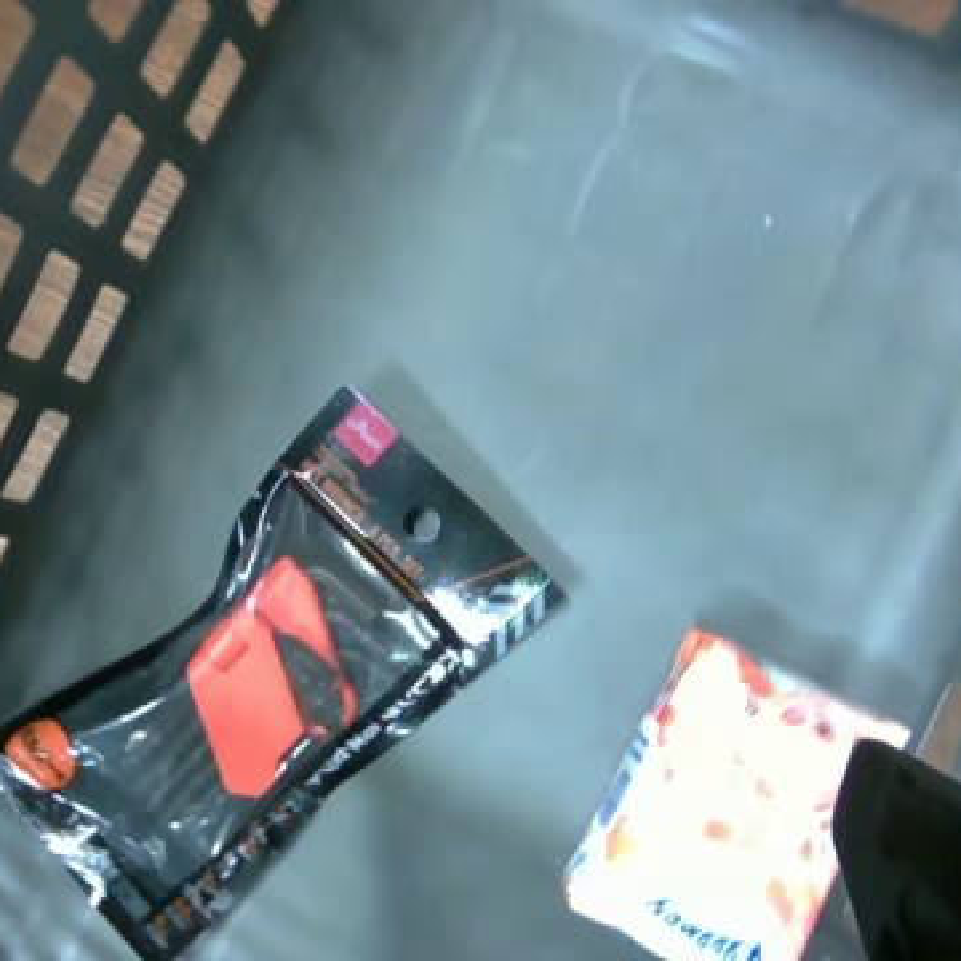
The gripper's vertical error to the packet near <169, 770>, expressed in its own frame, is 0.096 m down.
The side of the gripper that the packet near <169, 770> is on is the left.
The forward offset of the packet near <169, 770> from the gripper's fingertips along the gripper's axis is 0.100 m.
